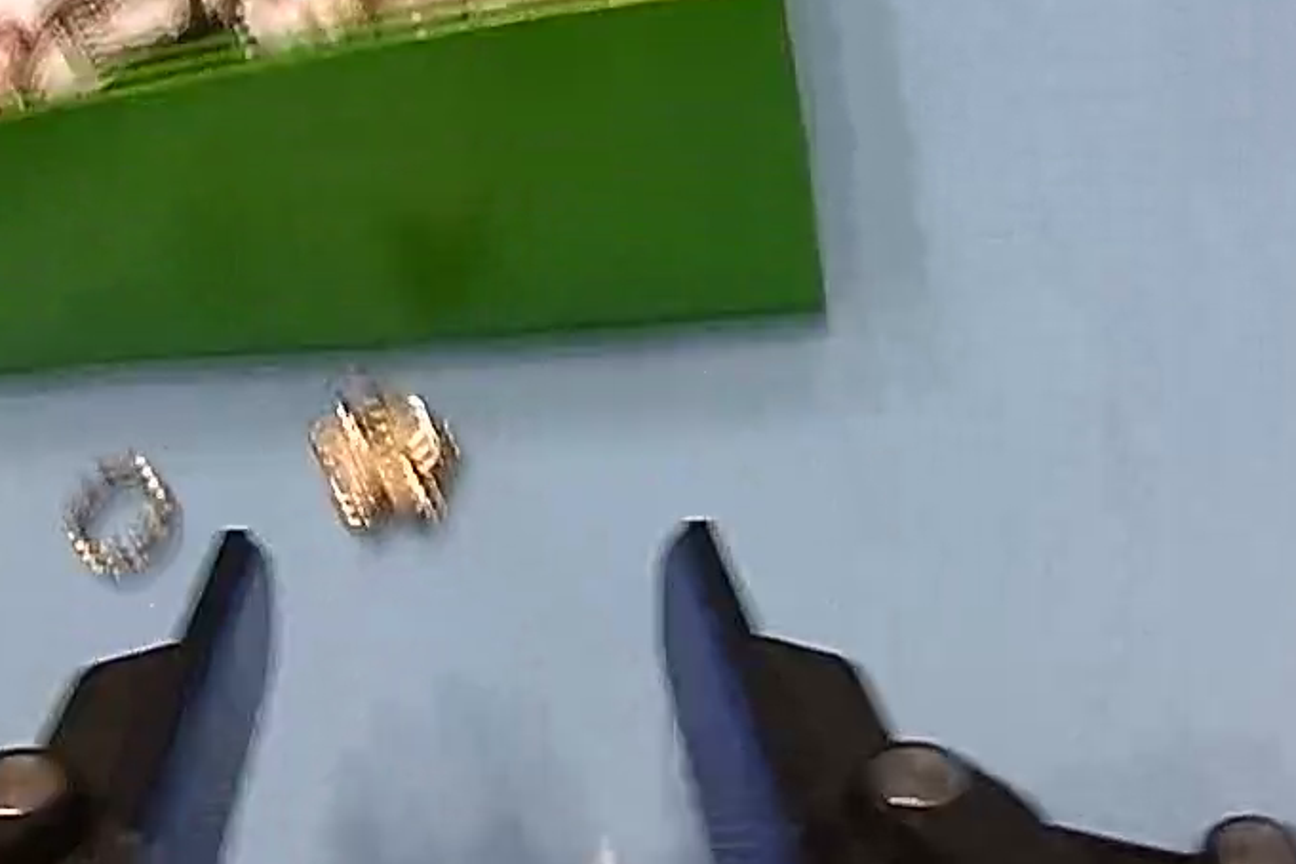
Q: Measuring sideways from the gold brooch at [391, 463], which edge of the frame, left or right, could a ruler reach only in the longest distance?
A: right
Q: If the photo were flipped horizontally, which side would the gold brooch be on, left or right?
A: right
